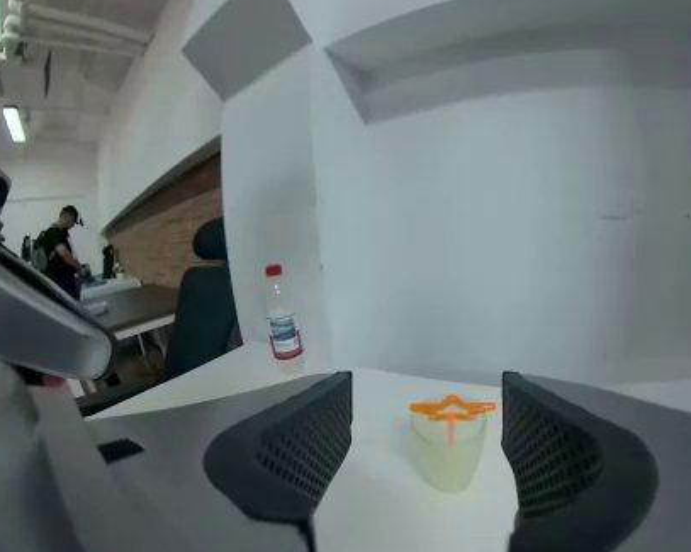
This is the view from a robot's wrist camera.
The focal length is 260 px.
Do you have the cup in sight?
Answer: Yes.
